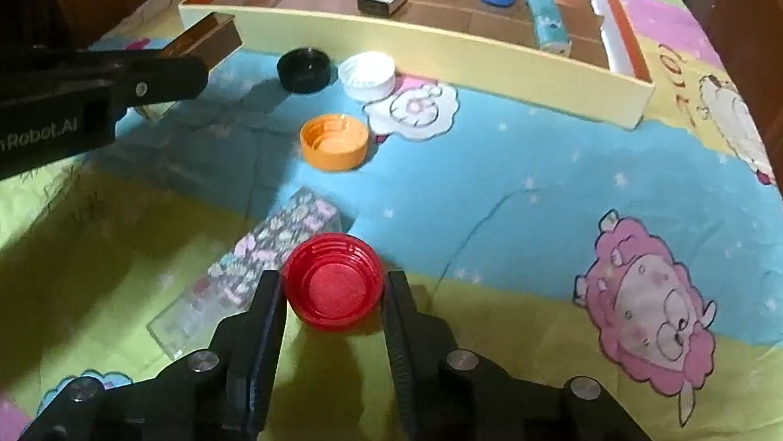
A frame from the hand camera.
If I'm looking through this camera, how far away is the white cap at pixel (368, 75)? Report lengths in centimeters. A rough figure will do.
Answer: 21 cm, roughly.
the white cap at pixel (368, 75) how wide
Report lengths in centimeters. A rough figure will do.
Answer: I'd estimate 3 cm.
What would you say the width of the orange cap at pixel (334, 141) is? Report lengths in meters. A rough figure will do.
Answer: 0.03 m, roughly.
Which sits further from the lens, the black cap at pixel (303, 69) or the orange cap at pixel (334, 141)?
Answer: The black cap, it's more distant.
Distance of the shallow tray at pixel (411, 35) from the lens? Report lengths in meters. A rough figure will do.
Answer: Depth: 0.20 m.
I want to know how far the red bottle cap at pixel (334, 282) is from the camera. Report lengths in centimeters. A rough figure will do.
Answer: The camera is 13 cm from the red bottle cap at pixel (334, 282).
